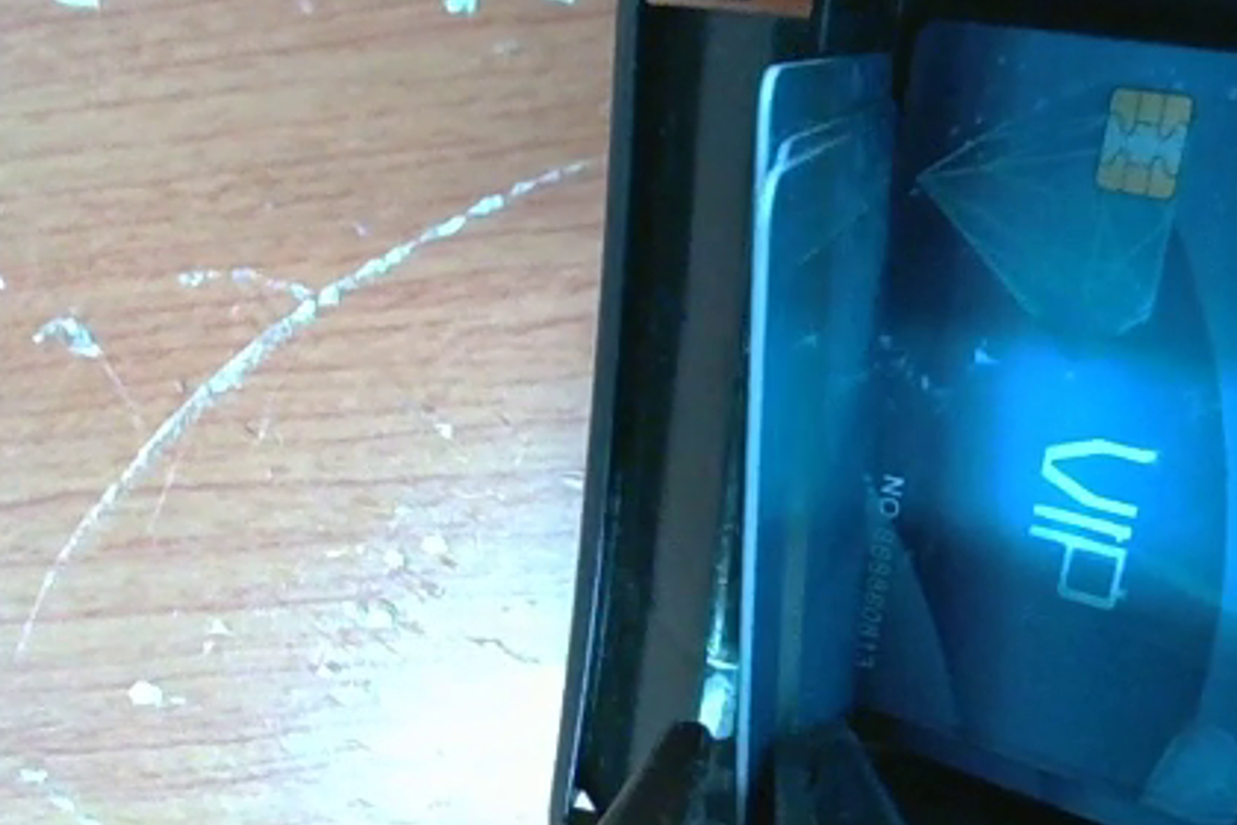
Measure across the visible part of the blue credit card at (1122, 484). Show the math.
True size ≈ 7.3 cm
Opposite edges: (1082, 777), (1182, 47)
Size in pixels = √((1182 - 1082)² + (777 - 47)²) = 737 px
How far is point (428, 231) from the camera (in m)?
0.150
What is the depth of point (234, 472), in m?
0.163
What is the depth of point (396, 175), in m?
0.149
